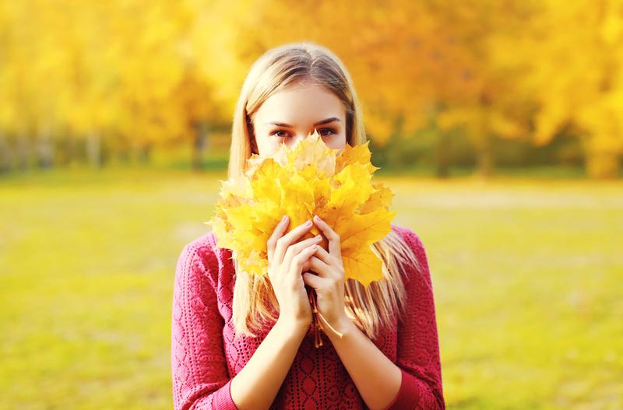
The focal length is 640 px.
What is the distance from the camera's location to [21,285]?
9.94 meters

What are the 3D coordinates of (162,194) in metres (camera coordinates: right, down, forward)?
(-5.45, -0.37, 23.55)

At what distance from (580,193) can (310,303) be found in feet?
72.6

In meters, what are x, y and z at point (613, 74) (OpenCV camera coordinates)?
(11.44, -4.96, 24.44)

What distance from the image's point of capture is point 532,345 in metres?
6.99

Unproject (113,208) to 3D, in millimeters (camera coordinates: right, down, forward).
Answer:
(-6012, 118, 19547)

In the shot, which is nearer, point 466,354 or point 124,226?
point 466,354

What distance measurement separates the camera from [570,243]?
12.6 metres

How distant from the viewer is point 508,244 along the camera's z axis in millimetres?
12602

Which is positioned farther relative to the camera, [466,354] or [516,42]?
[516,42]

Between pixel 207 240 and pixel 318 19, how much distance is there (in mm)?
19586

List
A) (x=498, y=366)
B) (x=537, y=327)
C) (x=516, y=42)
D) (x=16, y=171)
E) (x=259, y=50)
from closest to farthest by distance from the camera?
(x=498, y=366)
(x=537, y=327)
(x=259, y=50)
(x=516, y=42)
(x=16, y=171)

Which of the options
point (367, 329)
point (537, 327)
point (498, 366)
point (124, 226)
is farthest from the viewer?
point (124, 226)

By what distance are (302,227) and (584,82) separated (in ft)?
83.7

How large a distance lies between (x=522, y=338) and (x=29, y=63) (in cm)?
2998

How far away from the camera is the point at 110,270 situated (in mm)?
10992

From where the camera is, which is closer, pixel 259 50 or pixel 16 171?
pixel 259 50

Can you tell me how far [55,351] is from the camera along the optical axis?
22.9 feet

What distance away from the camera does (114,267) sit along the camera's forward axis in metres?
11.3

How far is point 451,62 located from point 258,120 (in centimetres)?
2430

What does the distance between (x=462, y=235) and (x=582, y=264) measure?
345 cm

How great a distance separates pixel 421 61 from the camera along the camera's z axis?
2397 cm

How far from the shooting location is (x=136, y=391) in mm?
5895
